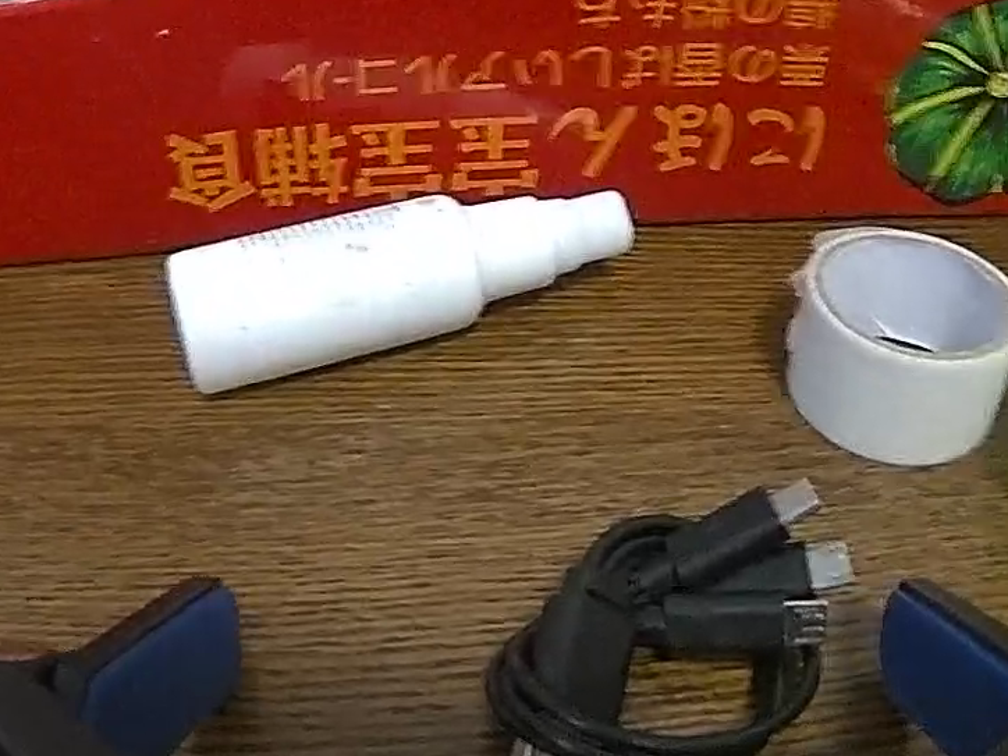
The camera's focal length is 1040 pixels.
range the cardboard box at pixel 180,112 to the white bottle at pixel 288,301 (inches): 2.3
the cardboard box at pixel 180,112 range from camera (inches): 8.4
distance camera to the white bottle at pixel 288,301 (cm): 19.0
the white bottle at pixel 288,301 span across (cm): 2.7
